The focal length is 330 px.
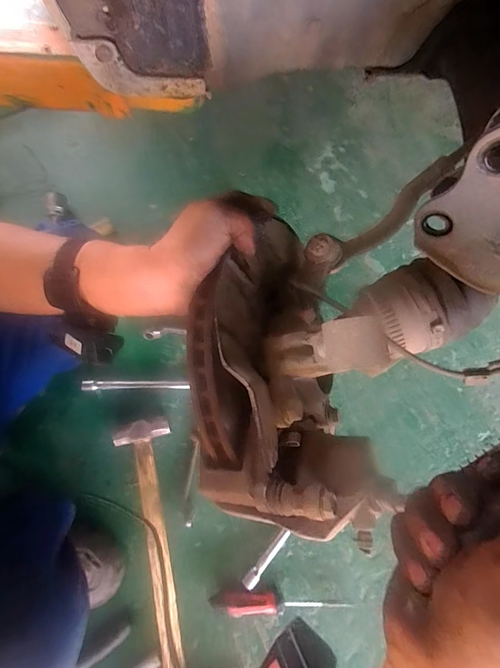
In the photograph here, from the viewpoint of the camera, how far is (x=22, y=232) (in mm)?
287

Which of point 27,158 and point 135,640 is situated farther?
point 27,158

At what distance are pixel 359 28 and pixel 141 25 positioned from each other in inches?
10.33

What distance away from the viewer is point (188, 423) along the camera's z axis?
643mm

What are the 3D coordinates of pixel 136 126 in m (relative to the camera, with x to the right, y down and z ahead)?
(-0.290, -0.528, 0.794)

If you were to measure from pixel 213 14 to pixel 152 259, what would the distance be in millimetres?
313

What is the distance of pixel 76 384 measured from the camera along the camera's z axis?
0.640 metres

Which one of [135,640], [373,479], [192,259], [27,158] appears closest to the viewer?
[192,259]

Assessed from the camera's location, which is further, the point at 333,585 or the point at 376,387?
the point at 376,387

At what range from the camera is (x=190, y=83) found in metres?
0.414

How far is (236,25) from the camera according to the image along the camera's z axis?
36.4 cm

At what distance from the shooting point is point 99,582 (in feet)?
1.696

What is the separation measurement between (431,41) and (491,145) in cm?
36.4

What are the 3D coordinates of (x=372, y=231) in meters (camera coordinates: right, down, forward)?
(0.143, -0.123, 0.398)

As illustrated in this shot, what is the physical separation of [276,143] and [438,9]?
466mm

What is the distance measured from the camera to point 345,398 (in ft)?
2.186

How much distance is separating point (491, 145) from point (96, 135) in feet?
2.925

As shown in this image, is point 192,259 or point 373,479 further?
point 373,479

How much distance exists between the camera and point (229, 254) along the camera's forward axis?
274 mm

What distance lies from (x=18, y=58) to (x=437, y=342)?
0.718m

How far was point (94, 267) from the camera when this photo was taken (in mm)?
262

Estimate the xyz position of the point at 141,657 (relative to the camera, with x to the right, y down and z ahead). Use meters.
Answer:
(-0.169, 0.493, 0.521)

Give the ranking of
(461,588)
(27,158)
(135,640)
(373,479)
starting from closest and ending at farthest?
(461,588), (373,479), (135,640), (27,158)
